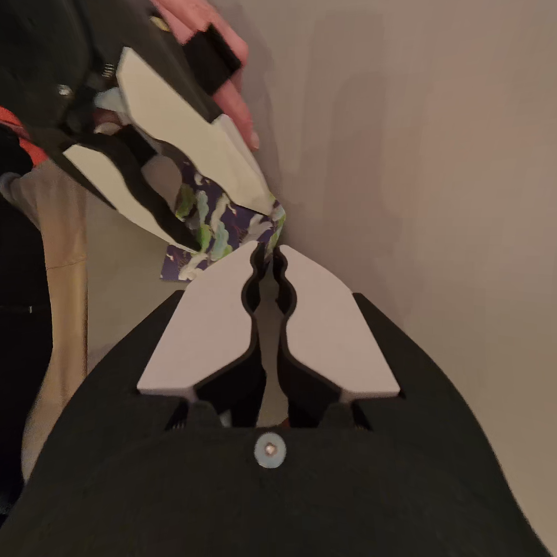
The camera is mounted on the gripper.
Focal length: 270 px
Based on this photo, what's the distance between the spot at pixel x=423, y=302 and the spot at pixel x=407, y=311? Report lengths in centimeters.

distance from the spot at pixel x=423, y=302 to the spot at pixel x=407, y=311 is roughly 0.8cm

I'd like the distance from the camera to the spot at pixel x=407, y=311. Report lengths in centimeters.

Measured from the camera, the spot at pixel x=407, y=311 is 13.5cm away.

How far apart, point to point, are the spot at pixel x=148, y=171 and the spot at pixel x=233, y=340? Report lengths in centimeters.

The Euclidean distance from the spot at pixel x=148, y=171 to the spot at pixel x=233, y=340 measures 16.3cm.

